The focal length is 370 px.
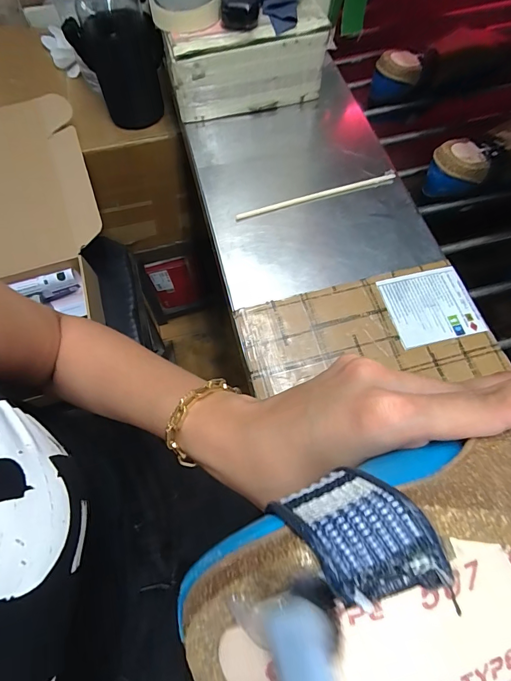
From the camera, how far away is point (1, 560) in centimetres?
15.7

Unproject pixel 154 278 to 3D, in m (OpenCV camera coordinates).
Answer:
(-0.284, -0.177, 1.021)

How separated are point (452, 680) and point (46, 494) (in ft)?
0.572

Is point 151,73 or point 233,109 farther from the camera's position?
point 151,73

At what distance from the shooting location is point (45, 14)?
0.654 metres

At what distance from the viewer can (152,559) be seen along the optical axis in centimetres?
35.9

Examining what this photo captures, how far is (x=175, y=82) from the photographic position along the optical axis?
434 mm

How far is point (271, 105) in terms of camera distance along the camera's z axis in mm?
496

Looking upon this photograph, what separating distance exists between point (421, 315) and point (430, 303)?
1.6 centimetres

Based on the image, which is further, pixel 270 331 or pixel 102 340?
pixel 270 331

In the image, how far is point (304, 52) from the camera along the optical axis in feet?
1.458

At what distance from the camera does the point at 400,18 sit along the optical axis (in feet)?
2.148

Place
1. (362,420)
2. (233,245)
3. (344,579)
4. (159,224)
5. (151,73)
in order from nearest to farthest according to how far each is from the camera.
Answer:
(344,579) → (362,420) → (233,245) → (151,73) → (159,224)

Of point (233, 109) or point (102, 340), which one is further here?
point (233, 109)

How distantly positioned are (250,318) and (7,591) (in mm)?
272

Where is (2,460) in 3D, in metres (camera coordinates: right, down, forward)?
(-0.117, 0.055, 0.168)

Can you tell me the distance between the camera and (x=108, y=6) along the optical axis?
1.554 ft

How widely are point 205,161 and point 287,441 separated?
0.494 metres

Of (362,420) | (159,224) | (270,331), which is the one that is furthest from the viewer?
(159,224)

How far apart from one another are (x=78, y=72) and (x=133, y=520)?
2.523 feet

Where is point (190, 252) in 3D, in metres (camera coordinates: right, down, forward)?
(-0.173, -0.236, 0.968)

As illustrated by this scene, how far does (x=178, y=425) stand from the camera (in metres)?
0.213

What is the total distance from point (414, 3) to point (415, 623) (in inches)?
35.90
